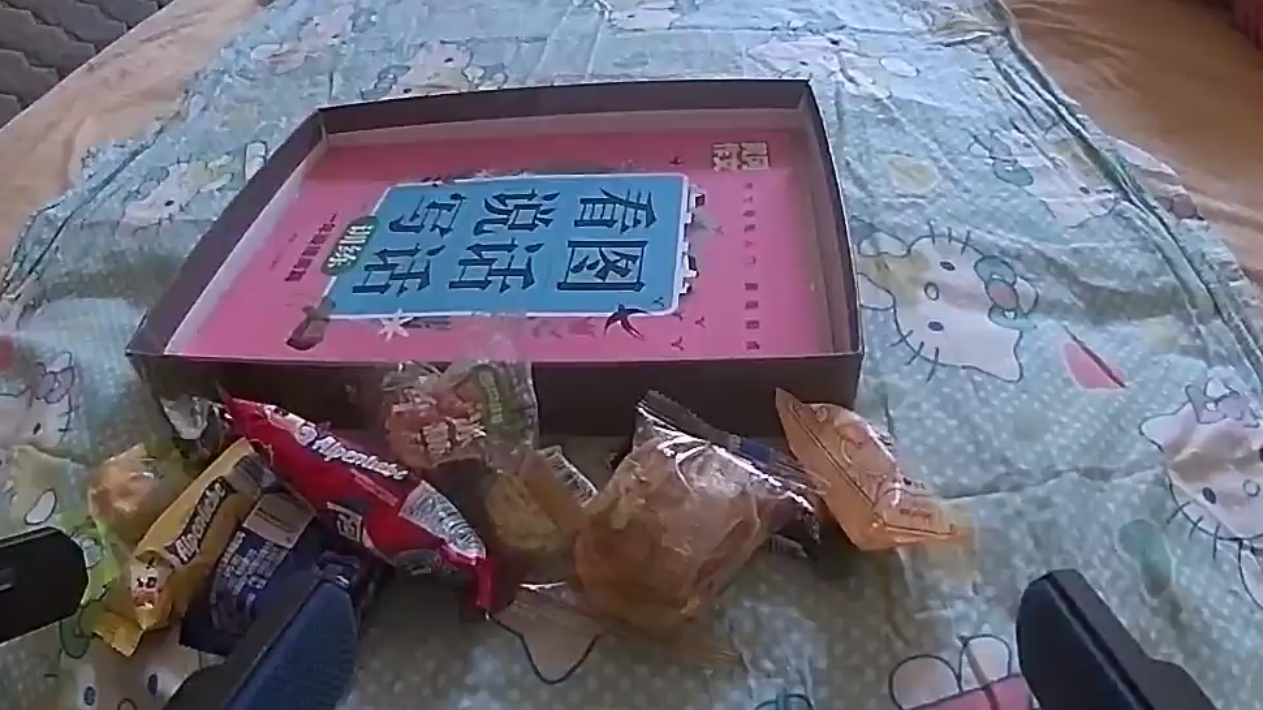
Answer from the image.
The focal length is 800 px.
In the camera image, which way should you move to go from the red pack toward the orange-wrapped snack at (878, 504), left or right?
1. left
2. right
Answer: 2
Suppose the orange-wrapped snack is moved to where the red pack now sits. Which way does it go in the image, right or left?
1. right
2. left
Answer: 2
